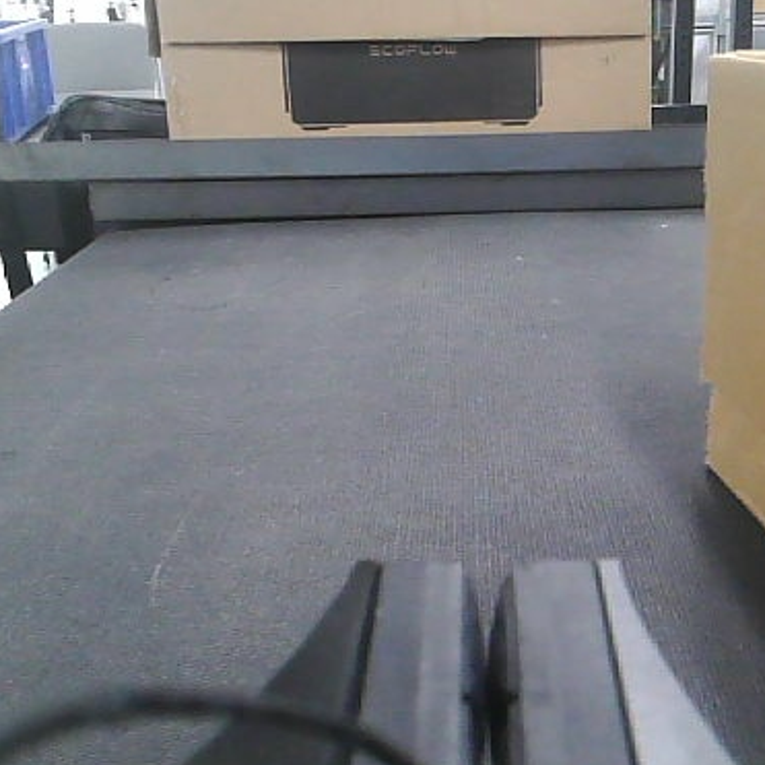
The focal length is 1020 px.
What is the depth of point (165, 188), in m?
1.054
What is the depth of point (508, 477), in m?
0.496
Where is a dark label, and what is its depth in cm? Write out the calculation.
Pixel: (413, 87)
Endpoints: (288, 86), (539, 80)
Size in pixels = √((539 − 288)² + (86 − 80)²) = 251 px
Real size ≈ 25.6 cm
Depth = focal length × real size ÷ size in pixels = 1020 × 25.6 ÷ 251 = 104.0 cm
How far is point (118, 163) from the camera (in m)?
1.037
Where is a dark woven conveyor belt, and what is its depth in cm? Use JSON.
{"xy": [347, 403], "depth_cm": 59.5}
